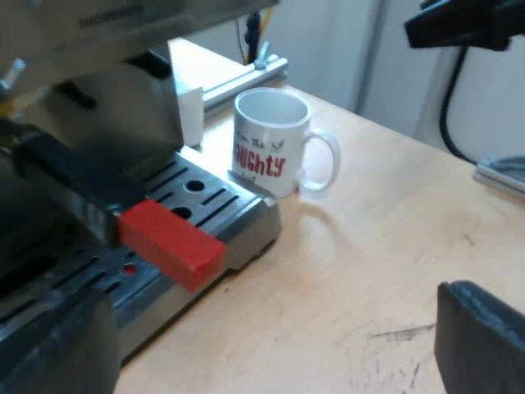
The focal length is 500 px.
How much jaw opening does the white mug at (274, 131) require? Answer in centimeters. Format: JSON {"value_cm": 11.0}
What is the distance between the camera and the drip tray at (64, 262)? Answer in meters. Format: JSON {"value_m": 0.378}
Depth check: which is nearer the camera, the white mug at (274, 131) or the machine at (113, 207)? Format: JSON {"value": "machine"}
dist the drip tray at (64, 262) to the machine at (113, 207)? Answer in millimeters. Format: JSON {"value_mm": 184}
